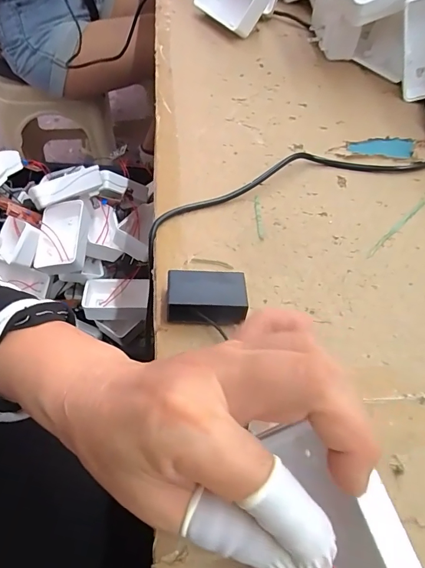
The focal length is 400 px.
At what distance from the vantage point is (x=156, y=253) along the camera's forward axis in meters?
0.28

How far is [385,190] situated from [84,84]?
0.90 m

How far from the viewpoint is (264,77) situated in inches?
17.31

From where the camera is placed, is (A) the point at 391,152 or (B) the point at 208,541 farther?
(A) the point at 391,152

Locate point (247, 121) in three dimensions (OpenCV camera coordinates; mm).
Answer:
(31, -155, 391)

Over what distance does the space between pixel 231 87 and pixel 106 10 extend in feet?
2.76

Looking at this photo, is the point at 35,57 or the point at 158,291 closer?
the point at 158,291

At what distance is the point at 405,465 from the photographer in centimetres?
21.5

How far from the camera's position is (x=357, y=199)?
339 millimetres

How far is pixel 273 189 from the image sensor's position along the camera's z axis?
33.2 cm

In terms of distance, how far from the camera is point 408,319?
27.1 cm

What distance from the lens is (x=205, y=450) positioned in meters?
0.13

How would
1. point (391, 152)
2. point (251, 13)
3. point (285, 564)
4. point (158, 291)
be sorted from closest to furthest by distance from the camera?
point (285, 564) → point (158, 291) → point (391, 152) → point (251, 13)

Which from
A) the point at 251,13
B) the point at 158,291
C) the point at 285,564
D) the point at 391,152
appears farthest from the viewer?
the point at 251,13

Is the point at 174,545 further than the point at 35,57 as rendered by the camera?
No

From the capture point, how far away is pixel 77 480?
13.94 inches

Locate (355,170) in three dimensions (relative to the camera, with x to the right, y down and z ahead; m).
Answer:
(0.121, -0.097, 0.358)

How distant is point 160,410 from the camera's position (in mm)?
133

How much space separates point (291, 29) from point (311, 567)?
0.57 meters

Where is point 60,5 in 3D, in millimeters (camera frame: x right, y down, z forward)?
(-322, -584, 823)

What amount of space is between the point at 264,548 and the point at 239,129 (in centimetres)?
34.0

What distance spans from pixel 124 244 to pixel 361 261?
296 mm

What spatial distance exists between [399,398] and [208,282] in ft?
0.42
